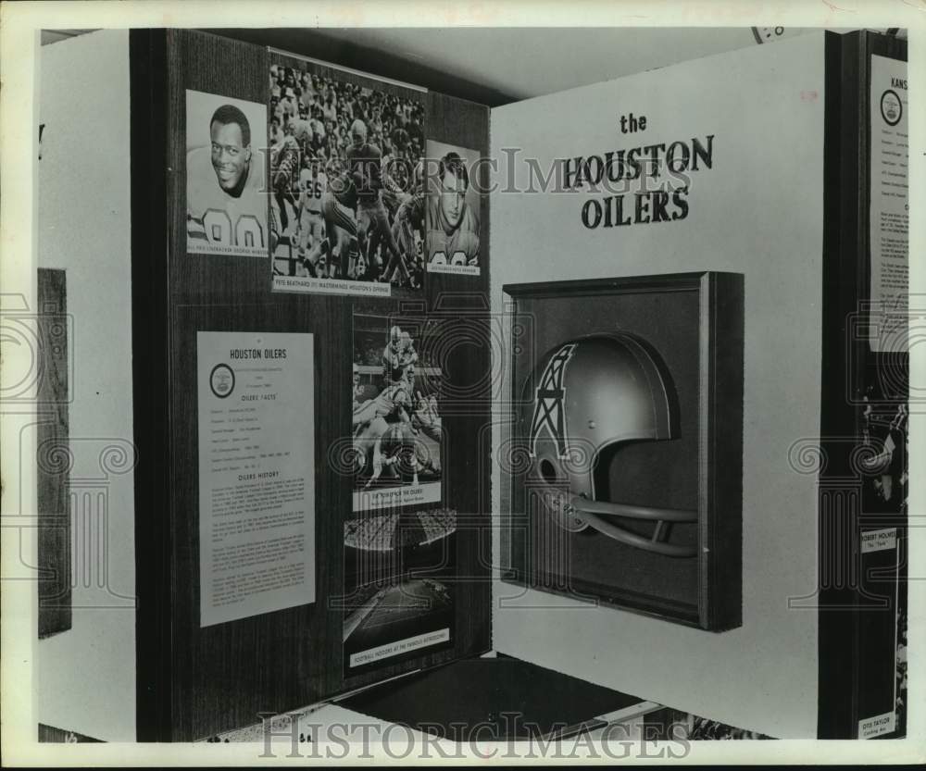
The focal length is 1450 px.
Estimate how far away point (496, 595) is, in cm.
205.0
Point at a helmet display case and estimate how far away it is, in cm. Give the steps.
Pixel: (628, 444)
Endpoints: (622, 280), (639, 611)
Span in pixels = √((639 - 622)² + (611 - 280)²) = 331 px
Actual span ≈ 42.7 cm
Distance from the camera = focal length · actual span / span in pixels = 1450 · 42.7 / 331 = 187.1 cm
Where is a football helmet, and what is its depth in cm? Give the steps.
Pixel: (594, 423)
Endpoints: (583, 338), (615, 540)
Span in pixels = √((615 - 583)² + (540 - 338)²) = 205 px
Actual span ≈ 26.7 cm
Distance from the camera = focal length · actual span / span in pixels = 1450 · 26.7 / 205 = 188.9 cm
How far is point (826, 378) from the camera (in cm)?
173.5
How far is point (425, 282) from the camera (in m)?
1.936
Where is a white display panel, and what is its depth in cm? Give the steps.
Pixel: (780, 355)
Endpoints: (674, 67), (713, 716)
Span in pixels = √((713 - 674)² + (716 - 67)²) = 650 px
Actual span ≈ 81.0 cm
Distance from the camera = focal length · actual span / span in pixels = 1450 · 81.0 / 650 = 180.7 cm
